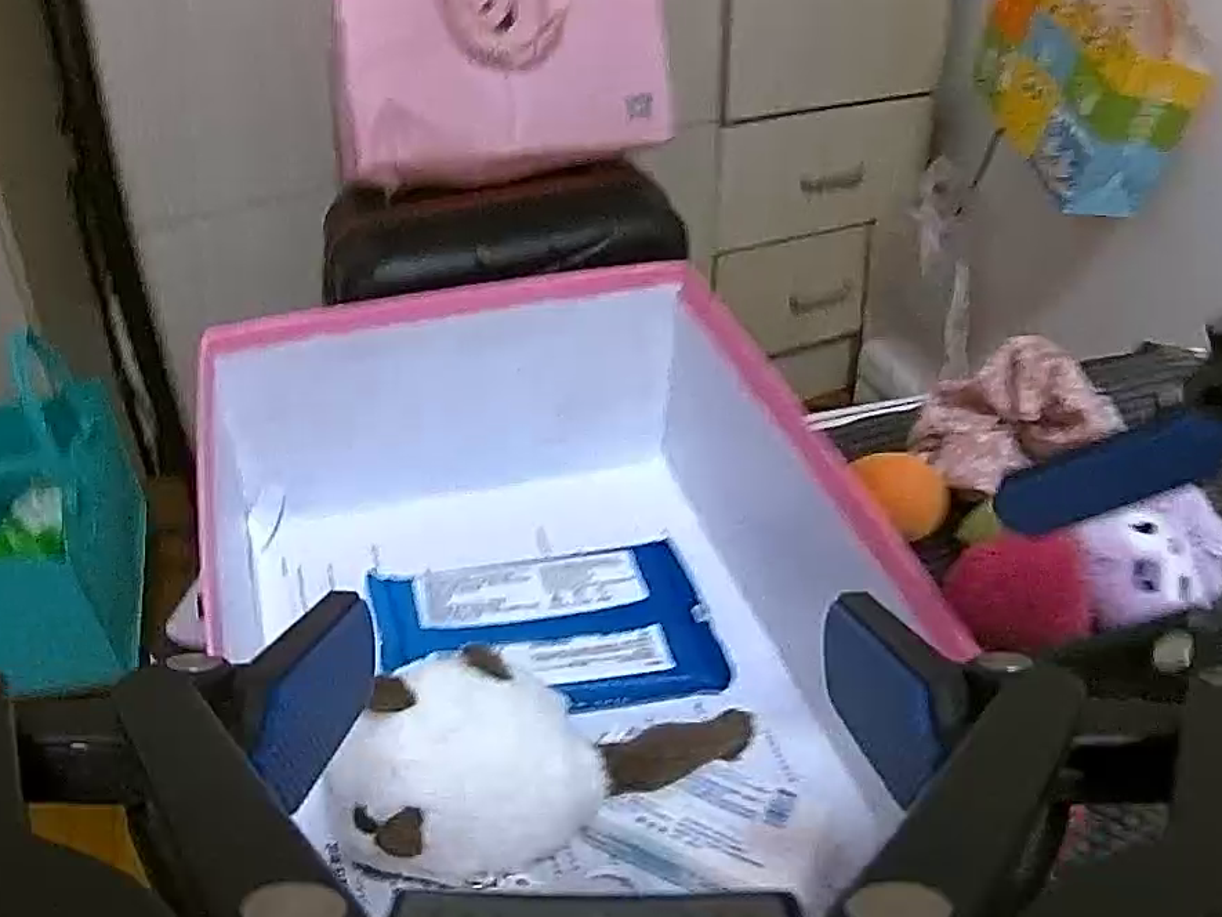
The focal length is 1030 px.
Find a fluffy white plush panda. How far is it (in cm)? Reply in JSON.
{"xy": [464, 774], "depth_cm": 28.3}
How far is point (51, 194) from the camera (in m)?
1.18
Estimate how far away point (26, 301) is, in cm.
113.1
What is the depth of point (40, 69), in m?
1.13
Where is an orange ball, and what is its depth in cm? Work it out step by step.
Position in the image: (909, 486)
Endpoints: (880, 453), (938, 527)
Span in the image = sqrt((938 - 880)^2 + (527 - 453)^2) = 94 px
Actual span: about 4.3 cm
Distance from the camera = focal length * actual span / span in the image = 1030 * 4.3 / 94 = 47.1 cm
